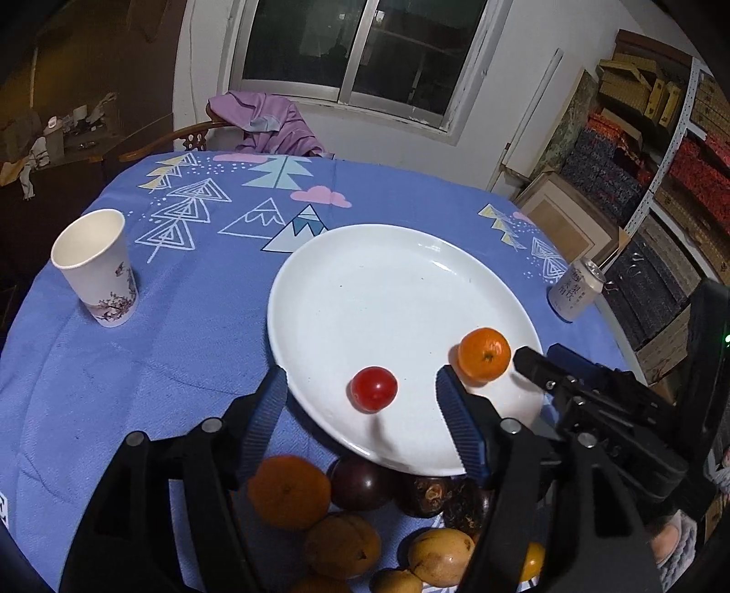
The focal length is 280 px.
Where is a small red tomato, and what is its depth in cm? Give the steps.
Pixel: (373, 389)
Endpoints: (354, 407), (390, 372)
Size in pixels = sqrt((390 - 354)^2 + (407 - 372)^2) = 50 px
Real size ≈ 3.4 cm
Depth = focal length * real size / size in pixels = 280 * 3.4 / 50 = 19.0 cm
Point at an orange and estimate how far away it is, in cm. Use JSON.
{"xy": [484, 355], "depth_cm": 21.5}
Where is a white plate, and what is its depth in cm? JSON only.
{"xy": [388, 297], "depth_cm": 27.4}
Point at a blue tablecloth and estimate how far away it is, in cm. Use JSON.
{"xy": [137, 374], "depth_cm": 16.0}
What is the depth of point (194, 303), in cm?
21.9
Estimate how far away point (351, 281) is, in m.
0.273
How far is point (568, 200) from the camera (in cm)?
104.2
